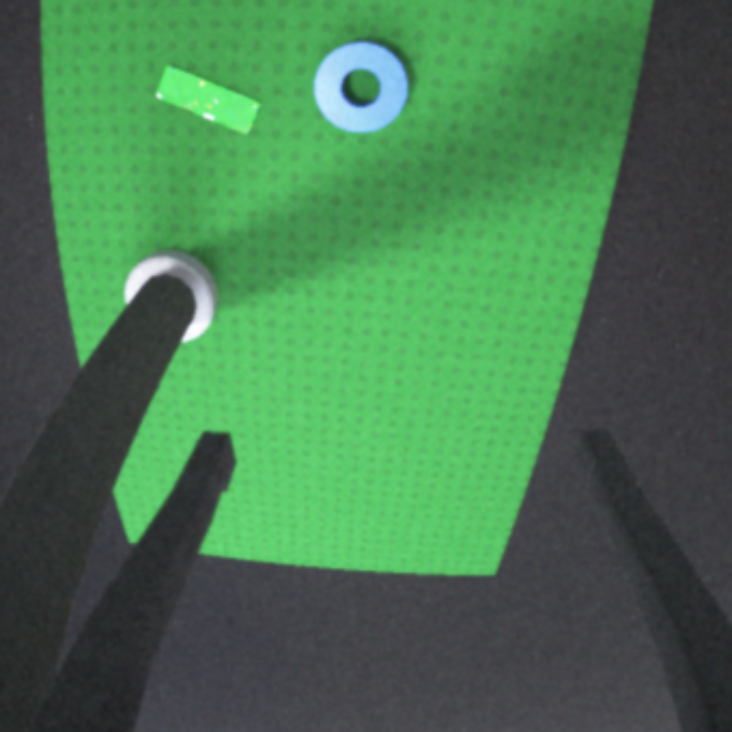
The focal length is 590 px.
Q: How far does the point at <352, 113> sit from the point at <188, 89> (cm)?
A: 14.0 centimetres
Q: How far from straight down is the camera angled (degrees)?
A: 34 deg
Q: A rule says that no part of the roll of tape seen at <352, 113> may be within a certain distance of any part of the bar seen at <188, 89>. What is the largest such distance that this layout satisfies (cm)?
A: 4.9 centimetres
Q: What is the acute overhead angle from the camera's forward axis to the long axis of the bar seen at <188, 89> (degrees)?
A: 68 deg
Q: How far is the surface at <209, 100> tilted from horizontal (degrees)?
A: 1 deg
